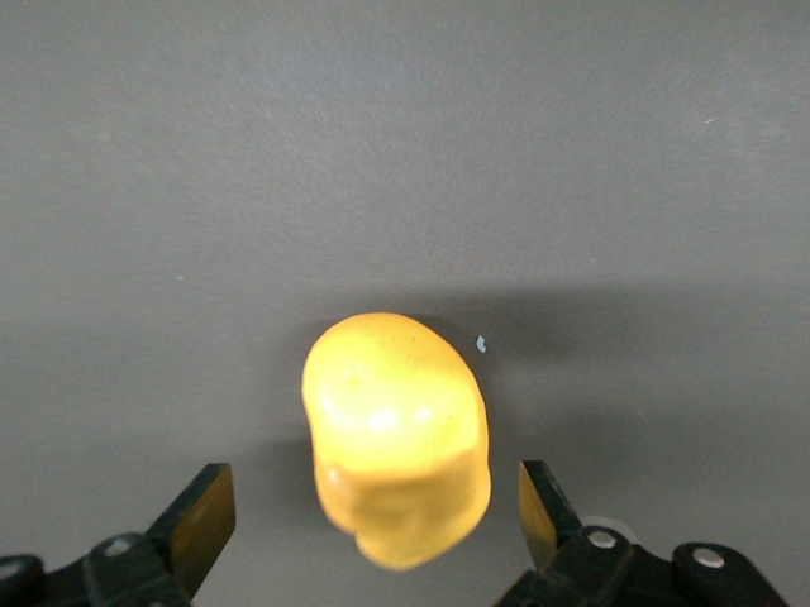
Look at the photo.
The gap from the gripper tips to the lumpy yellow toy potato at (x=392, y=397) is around 3.5 cm.
